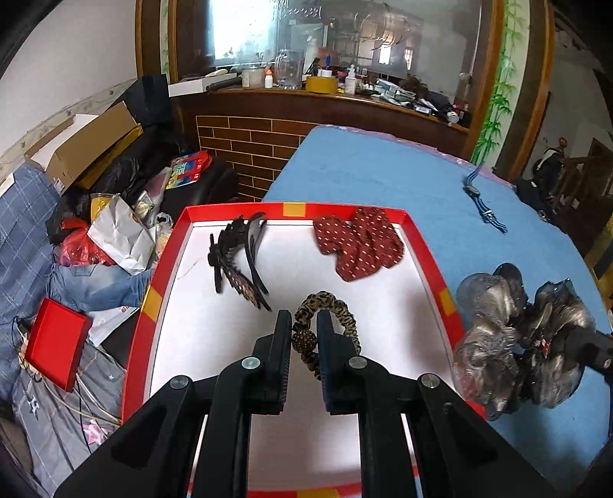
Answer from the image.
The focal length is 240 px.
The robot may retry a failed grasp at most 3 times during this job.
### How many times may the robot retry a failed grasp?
At most 3 times

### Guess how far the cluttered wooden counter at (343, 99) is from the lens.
24.8 inches

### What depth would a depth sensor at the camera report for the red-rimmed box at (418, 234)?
9.7 inches

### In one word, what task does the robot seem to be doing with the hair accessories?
Sorting

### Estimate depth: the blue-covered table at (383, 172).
16.3 inches

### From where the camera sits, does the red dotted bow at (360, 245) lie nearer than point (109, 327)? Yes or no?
yes

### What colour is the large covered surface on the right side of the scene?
Light blue

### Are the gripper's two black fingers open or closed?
The gripper is open, with a gap between its two fingers.

